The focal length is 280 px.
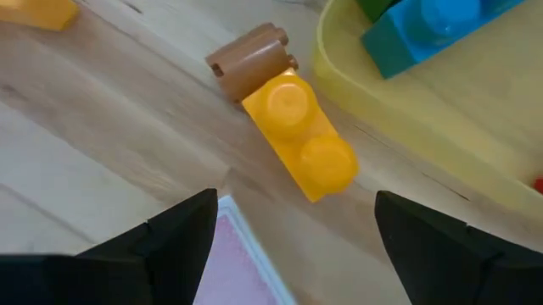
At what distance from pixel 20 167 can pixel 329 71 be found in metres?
0.197

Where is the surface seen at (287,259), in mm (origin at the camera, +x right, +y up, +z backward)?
(10, -69, -179)

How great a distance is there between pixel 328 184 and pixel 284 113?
3.7 cm

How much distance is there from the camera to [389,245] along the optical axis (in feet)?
0.316

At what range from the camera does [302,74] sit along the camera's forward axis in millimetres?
173

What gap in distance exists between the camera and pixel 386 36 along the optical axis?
147mm

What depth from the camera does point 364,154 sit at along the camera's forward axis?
0.581ft

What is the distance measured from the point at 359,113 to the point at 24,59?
21.0 cm

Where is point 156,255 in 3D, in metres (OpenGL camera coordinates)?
(-0.026, -0.023, -0.062)

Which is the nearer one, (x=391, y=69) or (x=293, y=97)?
(x=293, y=97)

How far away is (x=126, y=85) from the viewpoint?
171 mm

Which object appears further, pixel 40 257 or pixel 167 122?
pixel 167 122

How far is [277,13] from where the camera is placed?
171mm

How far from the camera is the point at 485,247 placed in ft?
0.205

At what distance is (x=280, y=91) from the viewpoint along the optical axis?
0.121m

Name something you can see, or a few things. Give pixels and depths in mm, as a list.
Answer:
- yellow two-stud brick (302, 139): 129 mm

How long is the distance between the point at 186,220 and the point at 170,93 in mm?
117

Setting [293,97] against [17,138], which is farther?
[17,138]
